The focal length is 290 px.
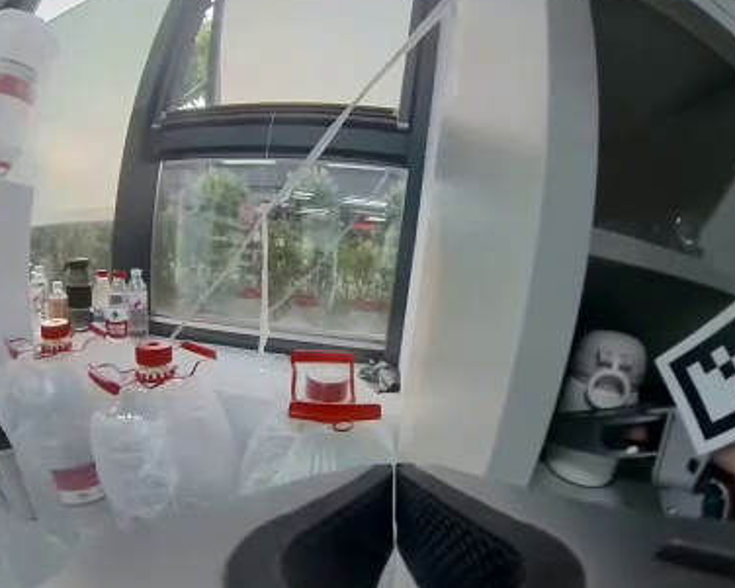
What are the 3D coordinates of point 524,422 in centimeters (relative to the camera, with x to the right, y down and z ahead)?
(8.2, 6.7, 13.4)

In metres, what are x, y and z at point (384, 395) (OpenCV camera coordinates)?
(0.039, 0.246, 0.685)

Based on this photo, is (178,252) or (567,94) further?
(178,252)

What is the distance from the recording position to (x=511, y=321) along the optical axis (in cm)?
14.2

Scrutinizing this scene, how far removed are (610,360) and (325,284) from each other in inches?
31.48

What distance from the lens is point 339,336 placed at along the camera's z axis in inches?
36.05

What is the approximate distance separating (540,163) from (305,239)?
831 mm

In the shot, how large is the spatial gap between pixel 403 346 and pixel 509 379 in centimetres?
69.7

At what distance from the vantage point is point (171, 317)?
0.932 meters

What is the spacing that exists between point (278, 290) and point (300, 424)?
62.7 cm

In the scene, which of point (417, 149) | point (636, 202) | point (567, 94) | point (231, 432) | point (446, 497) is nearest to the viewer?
point (446, 497)

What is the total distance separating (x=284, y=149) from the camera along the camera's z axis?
84.1 cm

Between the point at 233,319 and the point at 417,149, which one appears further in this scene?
the point at 233,319

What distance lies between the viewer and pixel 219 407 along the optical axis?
47.1 cm

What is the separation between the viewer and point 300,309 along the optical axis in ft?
3.044

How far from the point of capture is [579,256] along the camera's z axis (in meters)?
0.122

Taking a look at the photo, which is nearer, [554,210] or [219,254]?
[554,210]

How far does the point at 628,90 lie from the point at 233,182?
993 mm

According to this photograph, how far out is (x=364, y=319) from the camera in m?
0.917

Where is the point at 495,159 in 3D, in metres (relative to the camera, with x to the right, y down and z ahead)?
(0.092, -0.100, 0.196)

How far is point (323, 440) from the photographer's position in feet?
1.122

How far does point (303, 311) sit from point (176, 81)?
36.60 inches

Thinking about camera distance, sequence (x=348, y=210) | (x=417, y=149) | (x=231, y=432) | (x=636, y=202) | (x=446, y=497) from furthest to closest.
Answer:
1. (x=348, y=210)
2. (x=417, y=149)
3. (x=231, y=432)
4. (x=636, y=202)
5. (x=446, y=497)
